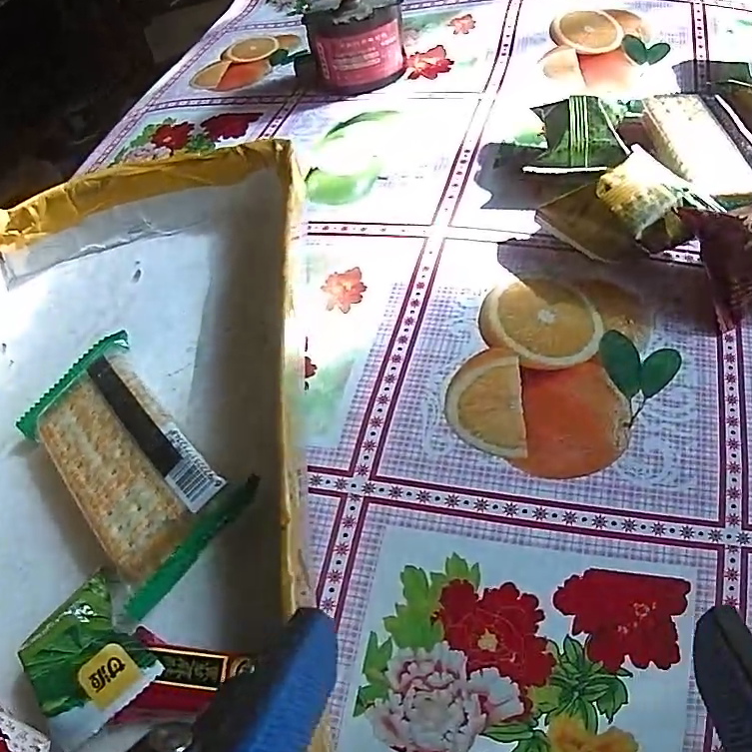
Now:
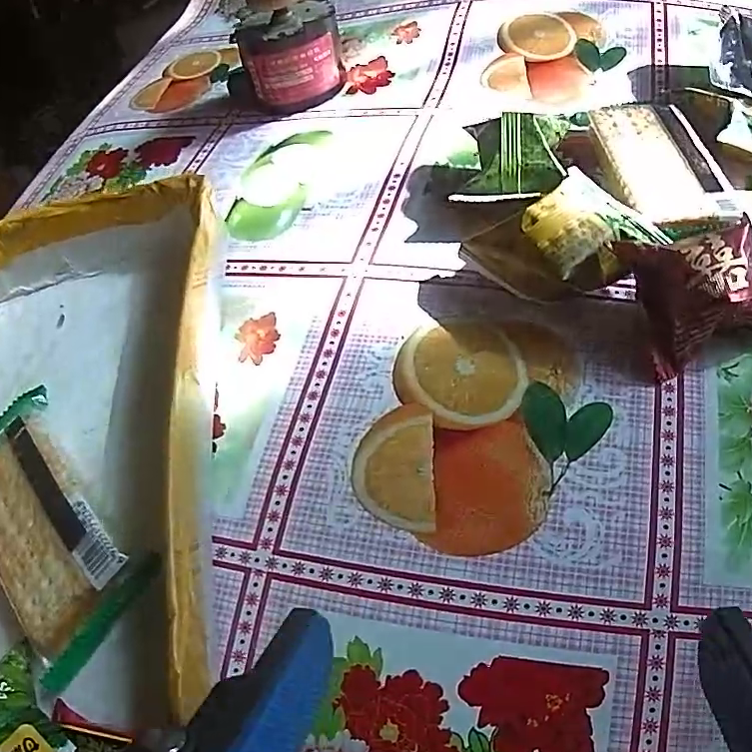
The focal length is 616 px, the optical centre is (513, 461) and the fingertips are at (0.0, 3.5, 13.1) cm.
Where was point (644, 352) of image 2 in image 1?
[706, 306]
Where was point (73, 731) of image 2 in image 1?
[159, 652]
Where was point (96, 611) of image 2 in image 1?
[188, 535]
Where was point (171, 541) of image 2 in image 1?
[286, 454]
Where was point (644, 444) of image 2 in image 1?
[710, 385]
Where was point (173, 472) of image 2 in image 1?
[283, 395]
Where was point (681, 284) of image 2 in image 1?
[739, 245]
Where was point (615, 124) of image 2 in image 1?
[668, 110]
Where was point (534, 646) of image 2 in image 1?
[622, 559]
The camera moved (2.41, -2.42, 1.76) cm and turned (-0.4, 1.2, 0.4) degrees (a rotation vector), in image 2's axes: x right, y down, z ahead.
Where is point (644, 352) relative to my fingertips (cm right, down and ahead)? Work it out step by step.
Same point in image 1: (706, 306)
Lens distortion: too large to triangulate
Estimated depth ~ 21.6 cm
Right of the camera = (x - centre x) * depth / focal length = (644 - 513) * 21.6 / 616 = 4.6 cm
Down from the camera = (y - centre y) * depth / focal length = (352 - 461) * 21.6 / 616 = -3.8 cm
From the fingertips = (right, down, depth) - fingertips = (4.6, -3.8, 21.6) - (0.0, 3.5, 13.1) = (4.6, -7.3, 8.5) cm
Between the fingers? no
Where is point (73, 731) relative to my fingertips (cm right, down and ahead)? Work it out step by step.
Same point in image 1: (159, 652)
Lens distortion: too large to triangulate
Estimated depth ~ 13.8 cm
Right of the camera ~ -13.4 cm
Down from the camera ~ 8.2 cm
From the fingertips = (right, down, depth) - fingertips = (-13.4, 8.2, 13.8) - (0.0, 3.5, 13.1) = (-13.4, 4.7, 0.7) cm
Between the fingers? no
